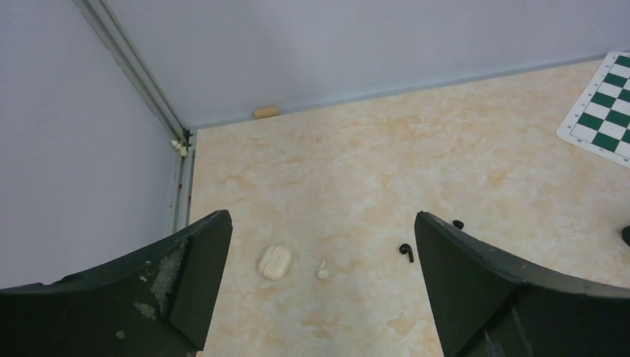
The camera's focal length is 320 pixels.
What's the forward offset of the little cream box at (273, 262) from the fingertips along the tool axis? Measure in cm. 14.3 cm.
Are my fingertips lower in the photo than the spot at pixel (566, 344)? No.
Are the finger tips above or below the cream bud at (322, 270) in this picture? Above.
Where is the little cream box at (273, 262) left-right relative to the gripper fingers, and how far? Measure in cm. 7.3 cm left.
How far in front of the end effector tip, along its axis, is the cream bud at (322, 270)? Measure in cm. 13.3 cm.
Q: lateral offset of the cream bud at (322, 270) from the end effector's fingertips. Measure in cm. 0.4 cm right.
